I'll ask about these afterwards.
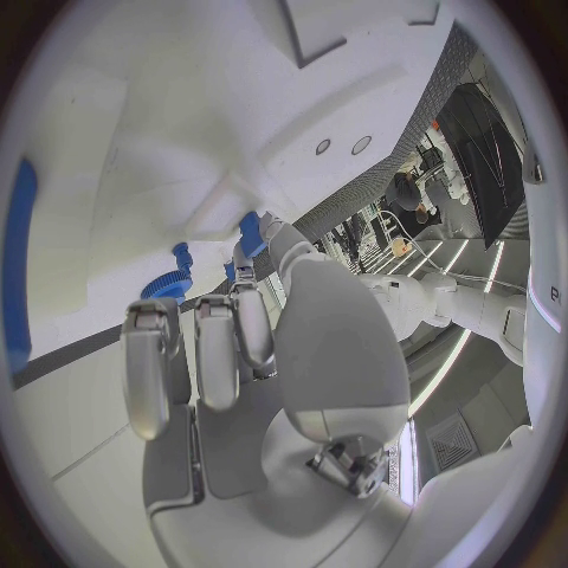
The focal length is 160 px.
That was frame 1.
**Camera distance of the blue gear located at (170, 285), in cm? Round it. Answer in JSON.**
{"result_cm": 14}

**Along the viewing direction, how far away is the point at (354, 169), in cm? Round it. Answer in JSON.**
{"result_cm": 16}

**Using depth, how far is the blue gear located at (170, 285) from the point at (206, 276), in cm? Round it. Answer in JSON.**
{"result_cm": 8}

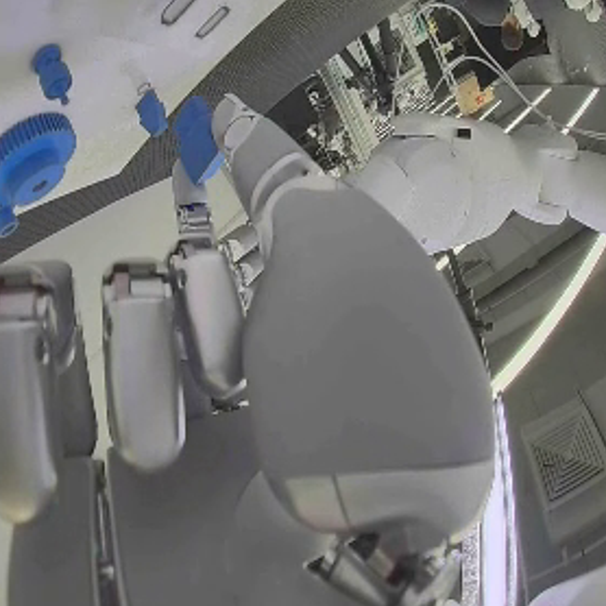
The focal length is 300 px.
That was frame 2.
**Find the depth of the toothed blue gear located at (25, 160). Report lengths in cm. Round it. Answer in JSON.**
{"result_cm": 10}

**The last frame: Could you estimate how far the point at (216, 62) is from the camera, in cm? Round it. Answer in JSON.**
{"result_cm": 21}

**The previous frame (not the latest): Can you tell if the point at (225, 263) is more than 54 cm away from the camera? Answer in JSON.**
{"result": false}

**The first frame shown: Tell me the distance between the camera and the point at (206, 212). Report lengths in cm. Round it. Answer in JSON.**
{"result_cm": 10}

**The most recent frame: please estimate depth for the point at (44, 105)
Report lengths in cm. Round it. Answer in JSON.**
{"result_cm": 10}

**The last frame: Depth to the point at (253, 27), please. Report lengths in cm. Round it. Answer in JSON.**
{"result_cm": 19}

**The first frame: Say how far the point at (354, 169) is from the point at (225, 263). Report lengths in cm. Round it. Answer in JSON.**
{"result_cm": 20}

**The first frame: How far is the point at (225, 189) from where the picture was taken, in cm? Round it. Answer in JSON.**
{"result_cm": 10}

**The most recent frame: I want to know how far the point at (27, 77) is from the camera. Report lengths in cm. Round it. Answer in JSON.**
{"result_cm": 7}

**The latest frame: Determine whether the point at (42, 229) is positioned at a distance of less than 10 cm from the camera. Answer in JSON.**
{"result": false}

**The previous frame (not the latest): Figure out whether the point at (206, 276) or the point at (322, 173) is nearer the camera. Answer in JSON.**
{"result": "point at (322, 173)"}

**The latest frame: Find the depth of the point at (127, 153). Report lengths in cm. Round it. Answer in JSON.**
{"result_cm": 24}

